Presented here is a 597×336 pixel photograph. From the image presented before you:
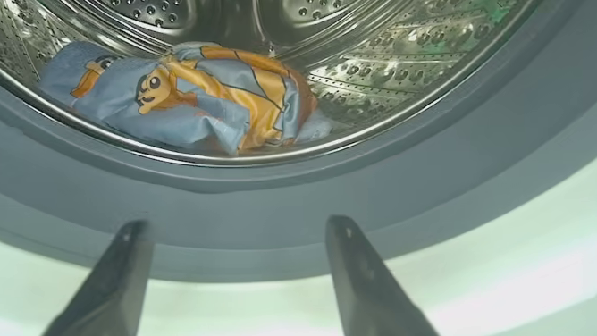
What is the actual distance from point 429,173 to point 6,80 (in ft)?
0.68

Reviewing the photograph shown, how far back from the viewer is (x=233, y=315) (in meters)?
0.21

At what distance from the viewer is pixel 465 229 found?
198mm

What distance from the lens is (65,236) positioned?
0.16 metres

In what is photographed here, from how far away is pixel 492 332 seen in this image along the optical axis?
248 millimetres

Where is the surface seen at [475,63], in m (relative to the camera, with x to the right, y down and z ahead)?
(0.090, -0.054, 0.231)

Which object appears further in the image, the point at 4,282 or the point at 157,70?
the point at 157,70

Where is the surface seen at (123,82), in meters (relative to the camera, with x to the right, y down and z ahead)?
(-0.105, -0.051, 0.252)

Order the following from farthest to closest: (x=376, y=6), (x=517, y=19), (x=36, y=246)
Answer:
(x=376, y=6) → (x=517, y=19) → (x=36, y=246)

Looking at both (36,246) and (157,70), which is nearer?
(36,246)

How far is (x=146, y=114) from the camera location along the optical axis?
24.3 centimetres

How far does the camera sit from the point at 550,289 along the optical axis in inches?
9.26

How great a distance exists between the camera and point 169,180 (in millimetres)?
221

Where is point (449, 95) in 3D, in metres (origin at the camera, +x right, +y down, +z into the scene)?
(0.078, -0.038, 0.236)

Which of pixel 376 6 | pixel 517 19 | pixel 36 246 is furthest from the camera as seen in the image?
pixel 376 6

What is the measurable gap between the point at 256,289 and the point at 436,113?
12.8 centimetres

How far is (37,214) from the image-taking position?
0.516ft

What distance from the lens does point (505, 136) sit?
0.20 metres

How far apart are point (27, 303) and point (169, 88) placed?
14.0 centimetres

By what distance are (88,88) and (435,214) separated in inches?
7.91

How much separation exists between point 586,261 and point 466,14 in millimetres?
241

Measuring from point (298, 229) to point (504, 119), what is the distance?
0.350 feet
